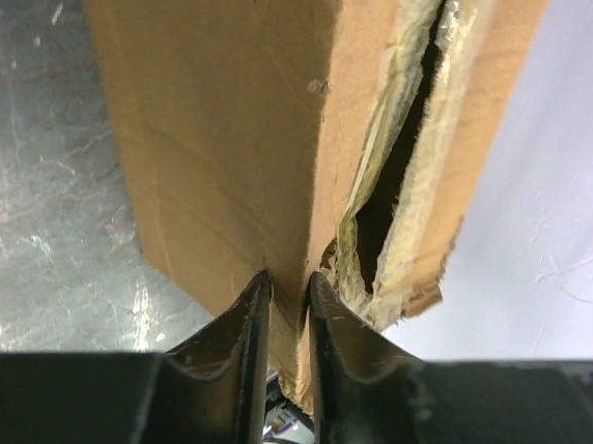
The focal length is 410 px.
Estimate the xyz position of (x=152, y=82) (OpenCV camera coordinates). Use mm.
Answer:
(-47, -45, 132)

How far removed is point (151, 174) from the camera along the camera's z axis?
167 millimetres

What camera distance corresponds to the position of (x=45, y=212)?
18.8 centimetres

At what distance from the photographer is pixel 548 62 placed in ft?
1.706

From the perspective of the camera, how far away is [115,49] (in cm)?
14.1

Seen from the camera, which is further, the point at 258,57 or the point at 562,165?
the point at 562,165

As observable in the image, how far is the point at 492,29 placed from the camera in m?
0.125

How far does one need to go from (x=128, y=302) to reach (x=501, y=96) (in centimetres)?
23.0

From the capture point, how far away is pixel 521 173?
57.2cm

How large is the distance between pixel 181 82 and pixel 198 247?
0.070m

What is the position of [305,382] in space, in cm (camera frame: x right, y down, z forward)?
(0.4, 6.5, 16.3)

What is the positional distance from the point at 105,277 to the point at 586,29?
0.590 metres

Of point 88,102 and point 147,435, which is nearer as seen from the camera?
point 147,435

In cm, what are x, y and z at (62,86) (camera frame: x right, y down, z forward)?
(-9.8, -5.7, 17.1)

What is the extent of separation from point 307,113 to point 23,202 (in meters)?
0.153

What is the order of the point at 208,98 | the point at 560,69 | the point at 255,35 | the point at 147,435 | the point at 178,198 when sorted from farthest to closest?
the point at 560,69, the point at 178,198, the point at 208,98, the point at 255,35, the point at 147,435

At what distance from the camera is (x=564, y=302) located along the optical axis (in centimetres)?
58.3

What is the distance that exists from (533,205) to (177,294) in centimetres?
51.5

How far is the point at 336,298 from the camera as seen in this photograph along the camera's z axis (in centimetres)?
11.8

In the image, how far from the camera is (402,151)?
0.138m

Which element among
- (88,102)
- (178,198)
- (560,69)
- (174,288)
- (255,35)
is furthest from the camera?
(560,69)

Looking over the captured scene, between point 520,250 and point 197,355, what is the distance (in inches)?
24.87
